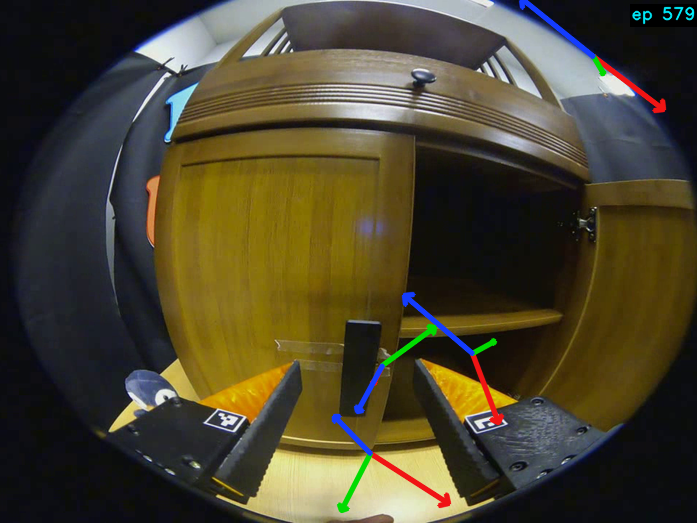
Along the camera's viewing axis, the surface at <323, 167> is 18.8 cm out.
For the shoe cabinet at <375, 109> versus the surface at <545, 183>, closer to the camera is the shoe cabinet at <375, 109>.
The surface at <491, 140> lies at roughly 17.4 cm from the camera.
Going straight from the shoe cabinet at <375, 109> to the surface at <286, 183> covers 11.4 cm.
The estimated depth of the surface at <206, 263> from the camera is 20.2 cm.
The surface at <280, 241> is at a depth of 20.2 cm.
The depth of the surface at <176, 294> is 20.7 cm.
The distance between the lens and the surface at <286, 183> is 19.0 cm.
